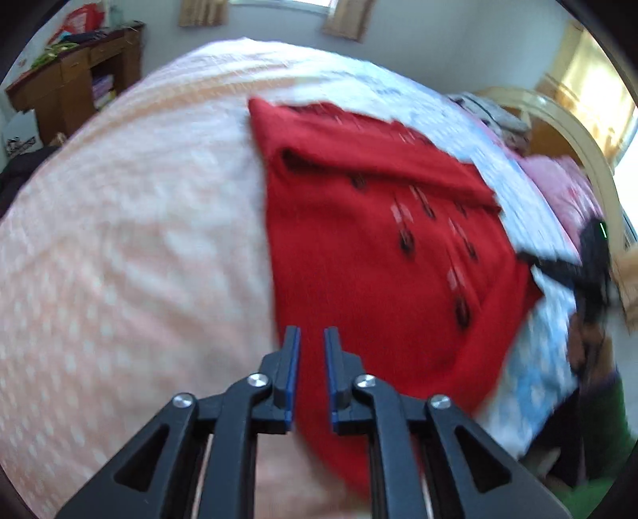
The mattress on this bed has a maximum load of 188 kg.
For the point at <232, 264> and the point at <465, 283>, whose distance to the camera is larger? point at <465, 283>
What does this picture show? A red garment is laid out on a bed in a bedroom, with a gripper's dark jaws in the foreground and a hand holding another black device at the right.
Need the camera-distance difference: the red knitted sweater at <379, 240> minus the pink dotted sheet at <120, 240>. In inches, please. Just the number. 2.5
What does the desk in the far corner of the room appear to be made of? Brown wood
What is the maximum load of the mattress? The mattress has a maximum load of 188 kg.
Is the point at <370, 86> more distant from the camera than 50 in? Write 1 for yes and 0 for no. 0
